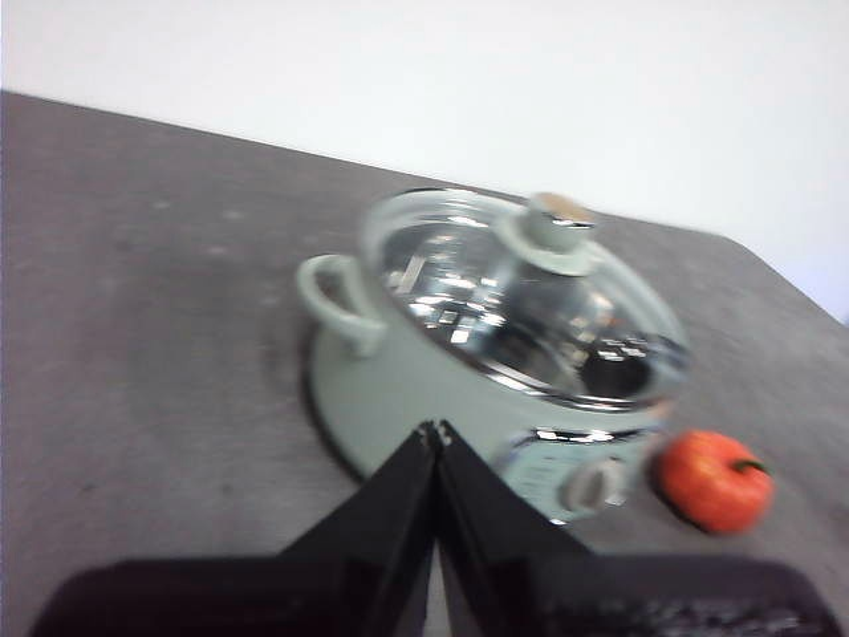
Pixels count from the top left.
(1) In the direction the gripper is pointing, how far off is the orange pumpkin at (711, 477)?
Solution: 10.8 in.
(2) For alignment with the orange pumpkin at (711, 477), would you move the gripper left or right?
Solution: Right.
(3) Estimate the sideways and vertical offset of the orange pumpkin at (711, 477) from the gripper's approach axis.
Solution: 8.3 in right, then 8.0 in down.
